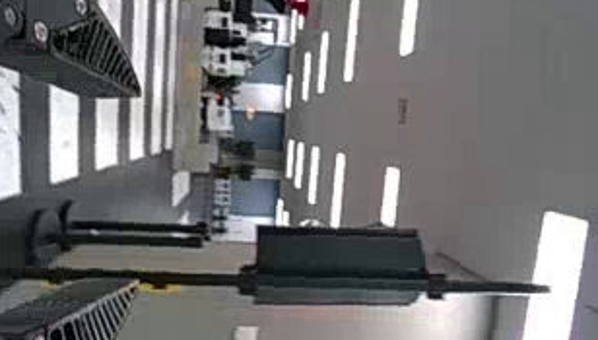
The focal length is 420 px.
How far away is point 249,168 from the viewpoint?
916.7 cm

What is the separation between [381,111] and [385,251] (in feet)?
10.80

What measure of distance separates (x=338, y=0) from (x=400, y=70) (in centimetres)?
322.6

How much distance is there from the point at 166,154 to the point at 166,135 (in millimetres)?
251

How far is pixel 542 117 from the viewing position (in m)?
2.29

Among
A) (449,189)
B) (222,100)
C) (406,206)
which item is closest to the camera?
(449,189)

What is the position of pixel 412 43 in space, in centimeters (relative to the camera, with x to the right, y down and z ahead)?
(107.2, -119.5, 407.8)

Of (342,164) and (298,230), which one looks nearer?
(298,230)

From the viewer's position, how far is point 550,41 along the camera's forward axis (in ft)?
7.52

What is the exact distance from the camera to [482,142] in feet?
9.28

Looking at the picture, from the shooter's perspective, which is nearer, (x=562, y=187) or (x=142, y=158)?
(x=562, y=187)

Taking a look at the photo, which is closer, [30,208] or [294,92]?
[30,208]

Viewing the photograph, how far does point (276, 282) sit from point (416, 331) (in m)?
1.27

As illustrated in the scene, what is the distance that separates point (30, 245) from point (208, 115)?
5.65 metres

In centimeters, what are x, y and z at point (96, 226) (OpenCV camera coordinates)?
(-120.5, 33.5, 242.7)

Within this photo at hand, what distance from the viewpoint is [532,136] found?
7.723ft

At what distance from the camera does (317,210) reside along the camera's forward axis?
7142 mm

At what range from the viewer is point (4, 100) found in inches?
70.60

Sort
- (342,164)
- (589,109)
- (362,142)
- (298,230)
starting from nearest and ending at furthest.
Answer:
(298,230) < (589,109) < (362,142) < (342,164)

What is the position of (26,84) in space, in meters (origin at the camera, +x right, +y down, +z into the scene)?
(-1.310, -0.411, 1.972)

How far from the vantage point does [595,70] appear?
1.99m

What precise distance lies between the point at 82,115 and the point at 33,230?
0.92 metres

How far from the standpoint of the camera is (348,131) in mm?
6095
